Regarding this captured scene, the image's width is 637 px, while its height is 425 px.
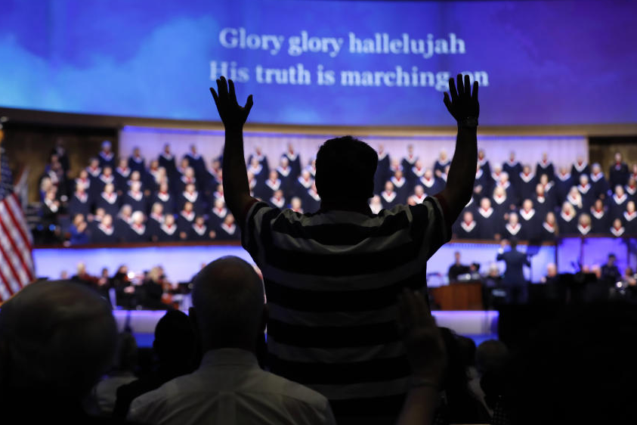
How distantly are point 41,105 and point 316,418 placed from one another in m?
15.3

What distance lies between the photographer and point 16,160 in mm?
16070

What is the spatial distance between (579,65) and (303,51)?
584 cm

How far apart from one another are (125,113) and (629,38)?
10.5 meters

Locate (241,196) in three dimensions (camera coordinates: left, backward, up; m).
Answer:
(0.19, -2.08, 0.04)

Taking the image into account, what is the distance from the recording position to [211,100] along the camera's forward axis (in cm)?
1711

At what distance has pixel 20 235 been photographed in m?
10.9

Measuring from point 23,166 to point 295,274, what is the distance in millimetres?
15219

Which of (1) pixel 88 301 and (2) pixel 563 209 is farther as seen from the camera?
(2) pixel 563 209

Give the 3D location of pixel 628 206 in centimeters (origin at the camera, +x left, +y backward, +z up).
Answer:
(-522, -1411, 10)

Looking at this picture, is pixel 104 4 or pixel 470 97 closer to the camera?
pixel 470 97

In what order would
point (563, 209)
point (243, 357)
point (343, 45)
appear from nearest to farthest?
point (243, 357), point (563, 209), point (343, 45)

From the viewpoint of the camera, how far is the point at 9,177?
1335 cm

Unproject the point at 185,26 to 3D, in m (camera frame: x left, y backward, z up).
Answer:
(2.67, -16.80, 3.72)

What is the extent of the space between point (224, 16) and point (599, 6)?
311 inches

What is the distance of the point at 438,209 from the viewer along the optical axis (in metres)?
1.97

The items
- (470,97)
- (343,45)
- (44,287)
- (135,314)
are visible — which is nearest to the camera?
(44,287)

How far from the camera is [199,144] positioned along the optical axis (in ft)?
56.2

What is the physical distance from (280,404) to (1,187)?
11.5 meters

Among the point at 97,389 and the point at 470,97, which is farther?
the point at 97,389

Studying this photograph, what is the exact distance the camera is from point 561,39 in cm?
1771

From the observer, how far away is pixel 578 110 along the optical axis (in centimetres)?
1755

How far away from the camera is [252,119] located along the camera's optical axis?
56.9 feet
